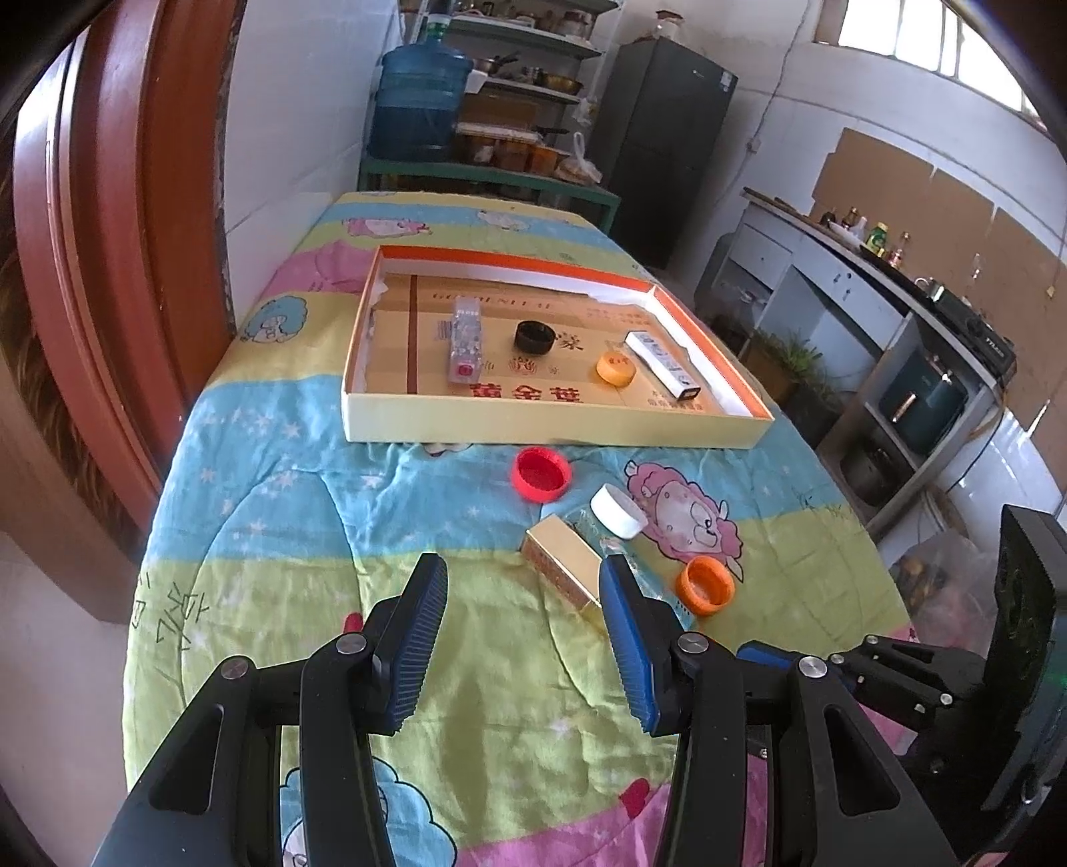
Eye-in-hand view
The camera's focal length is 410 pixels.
Prompt: To reach the orange cap at pixel (705,582), does the red cap at pixel (539,471) need to go left or right, judging by the image?
Response: right

Prompt: Is the width of the red cap at pixel (539,471) smaller than 1.6 cm? Reply YES or NO.
Response: NO

